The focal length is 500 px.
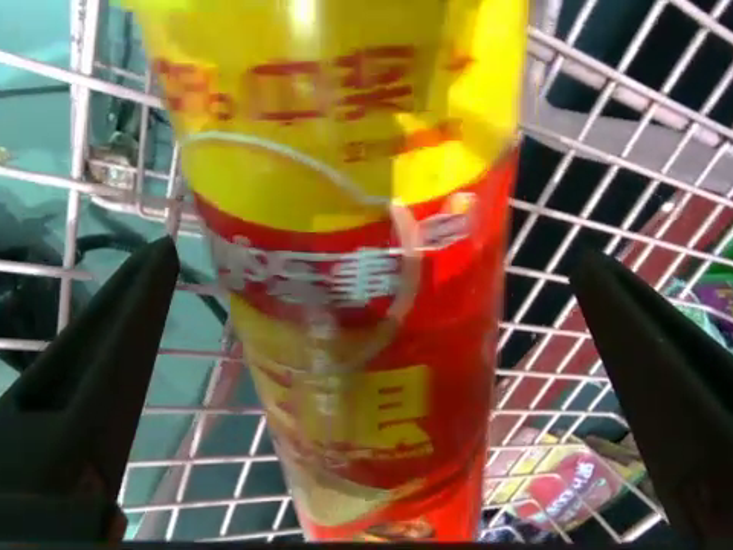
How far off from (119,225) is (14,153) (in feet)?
0.508

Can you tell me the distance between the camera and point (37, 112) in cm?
58.3

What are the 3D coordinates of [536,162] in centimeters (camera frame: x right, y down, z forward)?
(12.2, -8.1, 37.3)

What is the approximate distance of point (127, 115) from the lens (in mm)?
559

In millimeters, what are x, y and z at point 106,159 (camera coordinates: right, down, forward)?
(-298, -132, 555)

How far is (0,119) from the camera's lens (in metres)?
0.579

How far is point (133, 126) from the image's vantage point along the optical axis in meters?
0.568

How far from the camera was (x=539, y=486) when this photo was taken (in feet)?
1.623

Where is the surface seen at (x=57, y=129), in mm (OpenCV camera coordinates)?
(-384, -181, 598)

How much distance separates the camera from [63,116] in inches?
23.48

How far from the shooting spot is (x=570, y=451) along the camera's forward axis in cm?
47.9

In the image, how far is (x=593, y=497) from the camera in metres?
0.510

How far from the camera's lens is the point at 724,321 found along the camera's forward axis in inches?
15.95
